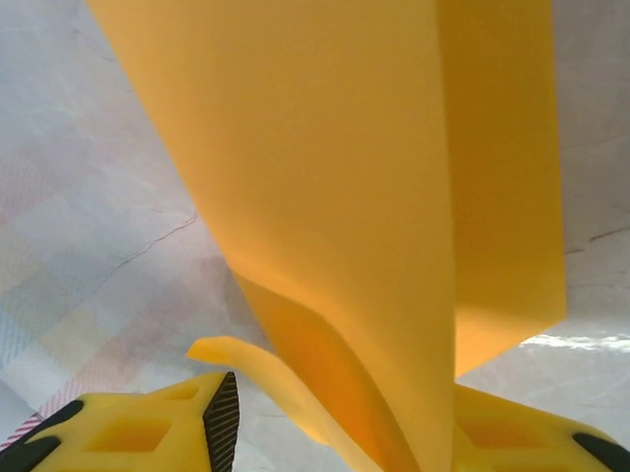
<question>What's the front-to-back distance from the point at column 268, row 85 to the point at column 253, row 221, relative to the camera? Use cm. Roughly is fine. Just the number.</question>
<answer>3</answer>
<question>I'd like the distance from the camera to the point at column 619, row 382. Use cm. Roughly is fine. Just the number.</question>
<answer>9</answer>
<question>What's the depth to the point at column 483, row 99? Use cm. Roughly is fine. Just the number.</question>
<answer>7</answer>
